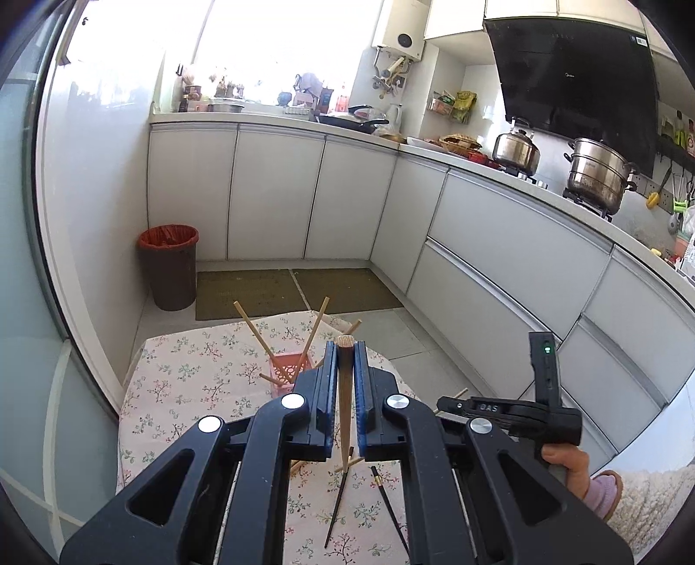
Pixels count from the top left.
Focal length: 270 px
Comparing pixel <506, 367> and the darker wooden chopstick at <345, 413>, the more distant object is pixel <506, 367>.
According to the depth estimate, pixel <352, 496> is 33.1 cm from the camera.
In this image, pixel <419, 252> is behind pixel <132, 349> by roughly 47.6 cm.
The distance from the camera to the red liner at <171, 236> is 95.9 cm.
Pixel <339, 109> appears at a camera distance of 150.9 cm.
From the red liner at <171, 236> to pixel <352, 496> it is 113.0 cm.
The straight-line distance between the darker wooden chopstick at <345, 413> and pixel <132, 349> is 98.0 cm.
